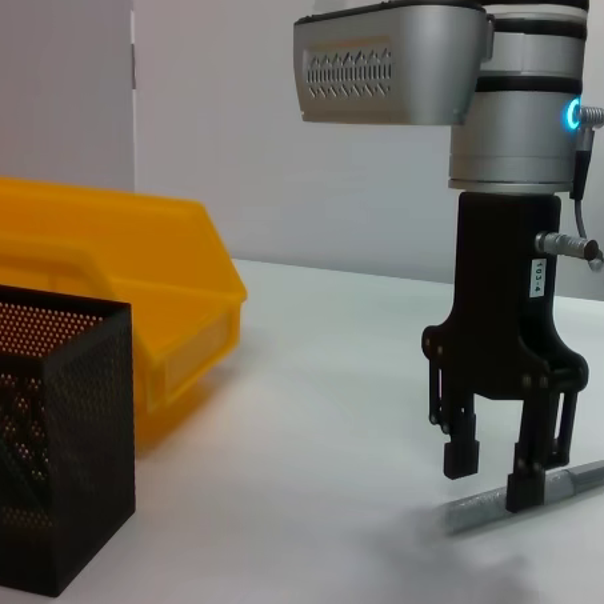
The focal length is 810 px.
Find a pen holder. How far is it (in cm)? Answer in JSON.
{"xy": [26, 448], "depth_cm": 32.3}
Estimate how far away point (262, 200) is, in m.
0.859
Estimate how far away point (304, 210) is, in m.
0.857
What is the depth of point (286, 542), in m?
0.393
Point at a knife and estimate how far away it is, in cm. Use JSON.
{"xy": [568, 480], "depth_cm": 44.6}
